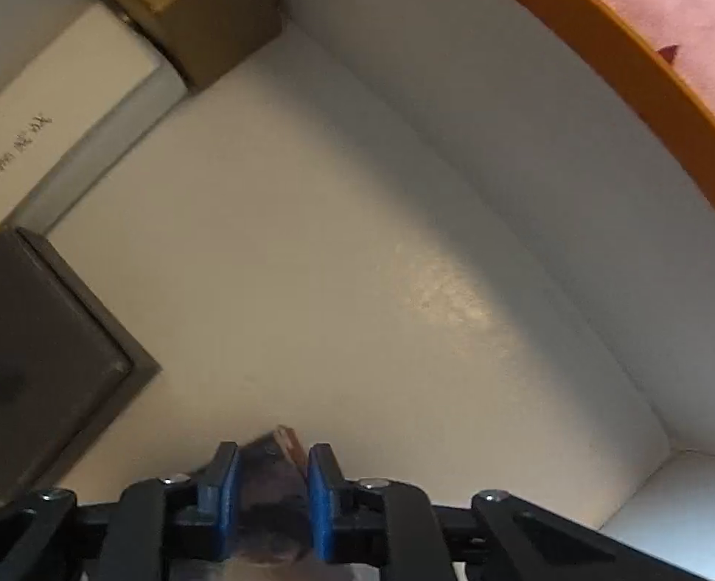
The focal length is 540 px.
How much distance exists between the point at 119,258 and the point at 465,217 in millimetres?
127

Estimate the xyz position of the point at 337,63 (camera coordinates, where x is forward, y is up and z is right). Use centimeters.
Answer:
(19.9, 8.6, -0.6)

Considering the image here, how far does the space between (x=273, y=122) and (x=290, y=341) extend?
0.082m

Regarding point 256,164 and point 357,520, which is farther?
point 256,164

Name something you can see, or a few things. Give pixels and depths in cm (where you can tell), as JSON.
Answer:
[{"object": "brown box", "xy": [218, 1], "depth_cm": 16.5}, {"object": "card", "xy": [278, 448]}]

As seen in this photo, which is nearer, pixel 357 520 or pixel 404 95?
pixel 357 520

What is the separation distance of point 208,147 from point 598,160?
0.458ft

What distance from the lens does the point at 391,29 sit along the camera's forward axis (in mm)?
151

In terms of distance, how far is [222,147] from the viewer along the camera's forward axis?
19.9 cm

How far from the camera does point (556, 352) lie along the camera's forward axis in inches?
7.24

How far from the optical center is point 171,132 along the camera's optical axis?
0.201m

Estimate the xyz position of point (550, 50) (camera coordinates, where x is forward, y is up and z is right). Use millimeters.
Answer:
(106, 51, 43)

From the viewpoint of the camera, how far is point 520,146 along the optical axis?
0.146 meters

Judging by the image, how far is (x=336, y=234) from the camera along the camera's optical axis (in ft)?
0.633

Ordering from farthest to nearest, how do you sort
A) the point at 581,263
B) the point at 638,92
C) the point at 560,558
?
the point at 581,263
the point at 638,92
the point at 560,558

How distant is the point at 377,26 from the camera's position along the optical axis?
0.156 meters

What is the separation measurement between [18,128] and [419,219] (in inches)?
6.03

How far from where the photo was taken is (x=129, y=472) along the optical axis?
178 millimetres
